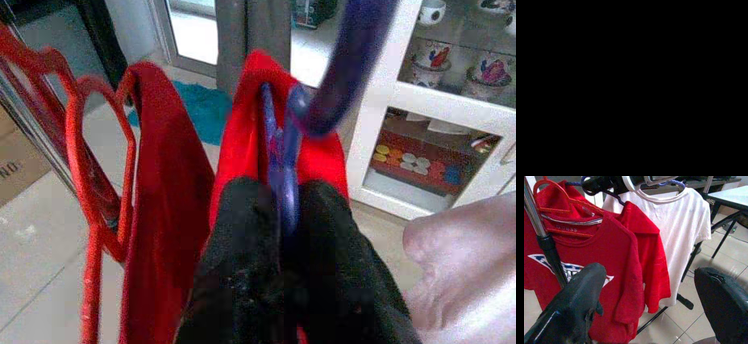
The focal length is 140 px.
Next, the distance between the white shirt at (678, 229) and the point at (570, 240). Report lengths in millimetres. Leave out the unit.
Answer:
395
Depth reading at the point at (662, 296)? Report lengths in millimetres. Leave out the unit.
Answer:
461
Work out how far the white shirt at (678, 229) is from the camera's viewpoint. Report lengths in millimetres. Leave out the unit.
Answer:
554
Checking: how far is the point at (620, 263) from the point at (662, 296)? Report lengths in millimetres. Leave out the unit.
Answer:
204
